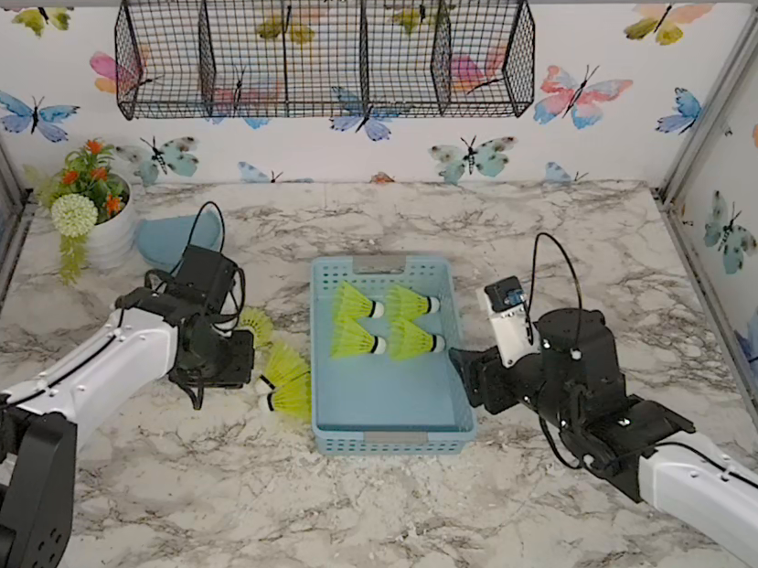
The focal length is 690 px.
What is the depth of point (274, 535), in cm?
86.0
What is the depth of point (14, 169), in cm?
119.8
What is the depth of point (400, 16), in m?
0.963
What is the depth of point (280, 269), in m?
1.142
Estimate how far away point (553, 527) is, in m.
0.871
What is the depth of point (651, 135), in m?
1.176
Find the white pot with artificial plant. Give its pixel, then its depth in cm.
(90, 201), 102.5 cm
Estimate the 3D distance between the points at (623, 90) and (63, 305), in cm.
95.7
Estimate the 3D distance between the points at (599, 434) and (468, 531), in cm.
31.6
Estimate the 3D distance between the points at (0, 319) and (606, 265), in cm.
97.9
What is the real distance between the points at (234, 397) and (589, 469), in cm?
50.5
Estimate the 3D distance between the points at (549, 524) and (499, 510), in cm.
6.2
